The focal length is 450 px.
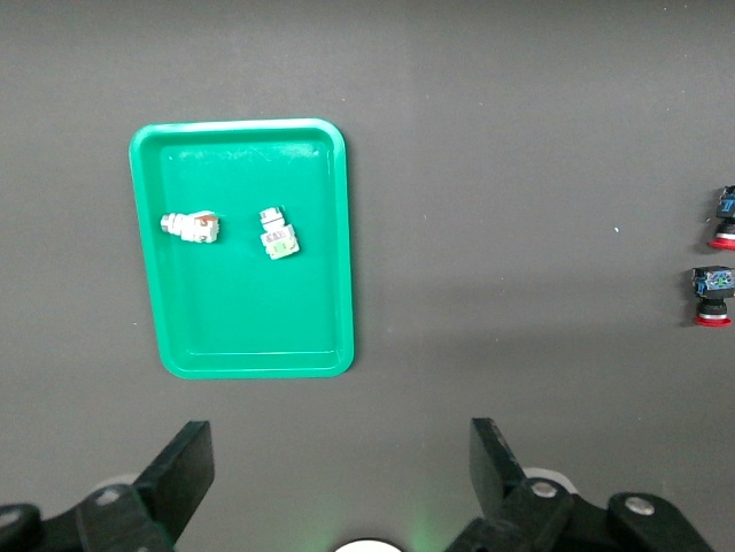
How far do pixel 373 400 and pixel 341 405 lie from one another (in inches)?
1.86

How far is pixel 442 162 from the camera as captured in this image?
0.560 m

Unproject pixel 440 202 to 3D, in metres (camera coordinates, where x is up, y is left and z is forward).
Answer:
(0.100, -0.089, 0.572)

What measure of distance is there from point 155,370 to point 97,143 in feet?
1.041

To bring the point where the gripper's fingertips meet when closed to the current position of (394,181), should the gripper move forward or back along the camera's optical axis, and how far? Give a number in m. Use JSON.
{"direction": "forward", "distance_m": 0.403}

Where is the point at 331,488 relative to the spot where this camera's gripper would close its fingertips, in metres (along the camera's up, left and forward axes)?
(-0.255, 0.050, 0.515)

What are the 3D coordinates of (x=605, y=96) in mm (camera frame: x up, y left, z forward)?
(224, -285, 536)

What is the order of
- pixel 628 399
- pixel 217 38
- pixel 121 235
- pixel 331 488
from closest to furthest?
pixel 217 38 → pixel 121 235 → pixel 628 399 → pixel 331 488

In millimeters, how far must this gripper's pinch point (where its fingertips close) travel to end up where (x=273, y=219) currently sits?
429

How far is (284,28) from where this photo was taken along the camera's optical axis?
0.527m

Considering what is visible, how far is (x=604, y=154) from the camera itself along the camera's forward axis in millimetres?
552

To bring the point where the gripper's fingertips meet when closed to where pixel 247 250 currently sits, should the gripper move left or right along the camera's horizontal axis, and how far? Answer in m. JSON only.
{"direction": "left", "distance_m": 0.154}

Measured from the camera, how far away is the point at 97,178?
57.5 centimetres

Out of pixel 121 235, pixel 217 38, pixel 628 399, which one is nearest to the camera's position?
pixel 217 38

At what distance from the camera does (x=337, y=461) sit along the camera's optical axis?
667 millimetres

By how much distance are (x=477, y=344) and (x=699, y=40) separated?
451 mm

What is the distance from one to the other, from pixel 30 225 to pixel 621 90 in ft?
2.557

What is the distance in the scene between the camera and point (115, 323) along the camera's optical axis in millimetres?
623

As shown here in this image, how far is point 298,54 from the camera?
53.4 centimetres

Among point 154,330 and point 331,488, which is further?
point 331,488

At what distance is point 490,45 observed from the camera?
52.6 cm

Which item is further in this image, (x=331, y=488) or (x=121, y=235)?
(x=331, y=488)

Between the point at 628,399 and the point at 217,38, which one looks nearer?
the point at 217,38

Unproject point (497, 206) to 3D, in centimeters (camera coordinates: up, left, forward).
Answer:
(9.6, -16.3, 57.1)

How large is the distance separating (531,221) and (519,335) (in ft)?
0.512

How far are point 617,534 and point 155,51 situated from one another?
63.7cm

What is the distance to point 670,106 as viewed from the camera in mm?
537
